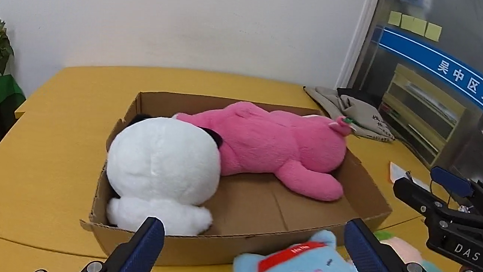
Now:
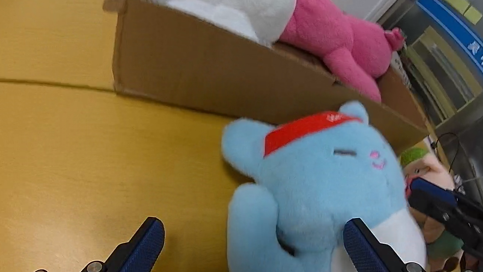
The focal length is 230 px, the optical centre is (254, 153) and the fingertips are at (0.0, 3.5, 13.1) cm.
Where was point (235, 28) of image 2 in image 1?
[168, 214]
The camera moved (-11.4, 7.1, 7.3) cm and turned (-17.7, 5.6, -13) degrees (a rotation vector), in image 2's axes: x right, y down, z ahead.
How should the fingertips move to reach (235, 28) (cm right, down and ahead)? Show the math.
Same point in image 1: (168, 214)
Lens distortion: too large to triangulate
Depth ≈ 17.4 cm
Right of the camera ≈ -1.6 cm
Down from the camera ≈ -10.5 cm
From the fingertips = (right, down, depth) − fingertips = (-1.6, -10.5, 17.4) − (0.0, 3.5, 13.1) = (-1.6, -14.0, 4.3) cm
Would closing now pinch that exact spot? no
